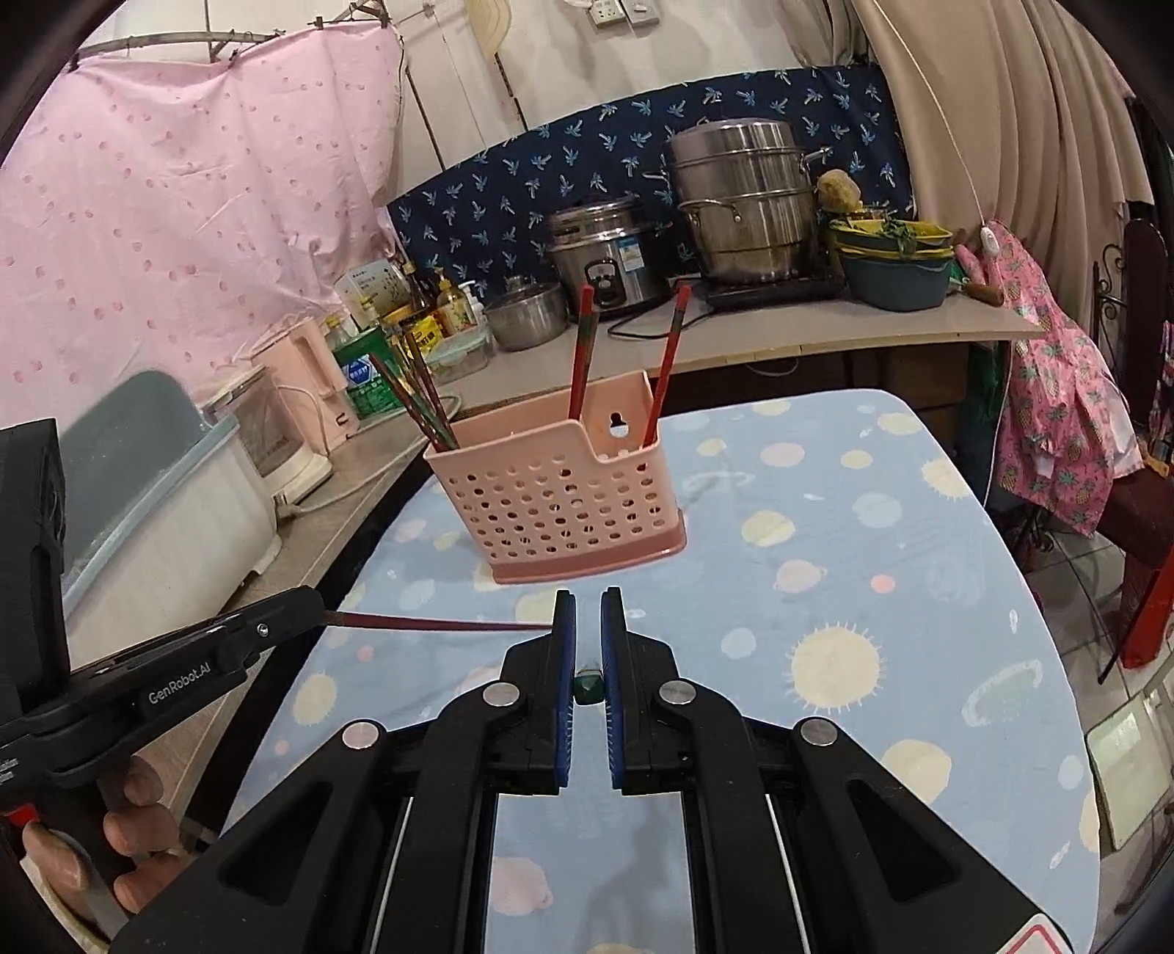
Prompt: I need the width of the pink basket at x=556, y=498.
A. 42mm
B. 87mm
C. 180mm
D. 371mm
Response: C

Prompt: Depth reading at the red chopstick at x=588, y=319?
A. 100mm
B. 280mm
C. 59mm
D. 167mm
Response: B

